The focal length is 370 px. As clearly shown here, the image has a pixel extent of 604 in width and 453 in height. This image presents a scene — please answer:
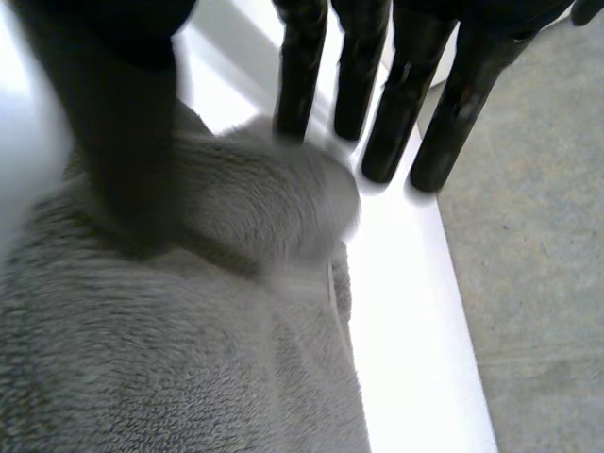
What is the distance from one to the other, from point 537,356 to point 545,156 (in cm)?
33.4

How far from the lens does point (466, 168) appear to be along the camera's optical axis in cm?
71.8

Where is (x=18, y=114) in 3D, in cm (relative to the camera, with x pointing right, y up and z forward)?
(-11.8, 4.6, 15.5)

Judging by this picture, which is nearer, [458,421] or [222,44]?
[222,44]

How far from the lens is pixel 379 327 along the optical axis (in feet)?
1.164

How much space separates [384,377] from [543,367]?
0.359 metres

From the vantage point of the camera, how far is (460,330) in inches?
22.56

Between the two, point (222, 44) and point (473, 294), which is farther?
point (473, 294)

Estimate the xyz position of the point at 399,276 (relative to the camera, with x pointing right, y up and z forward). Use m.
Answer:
(0.119, -0.062, 0.440)

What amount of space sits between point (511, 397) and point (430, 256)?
9.52 inches

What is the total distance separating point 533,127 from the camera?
66.4cm

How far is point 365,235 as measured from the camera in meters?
0.399

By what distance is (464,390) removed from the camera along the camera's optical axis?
0.502 m

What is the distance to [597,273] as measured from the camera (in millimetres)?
539

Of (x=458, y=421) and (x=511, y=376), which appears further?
(x=511, y=376)

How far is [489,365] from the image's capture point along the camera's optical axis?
585mm

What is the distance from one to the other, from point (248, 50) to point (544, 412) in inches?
23.98

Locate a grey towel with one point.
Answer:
(190, 359)
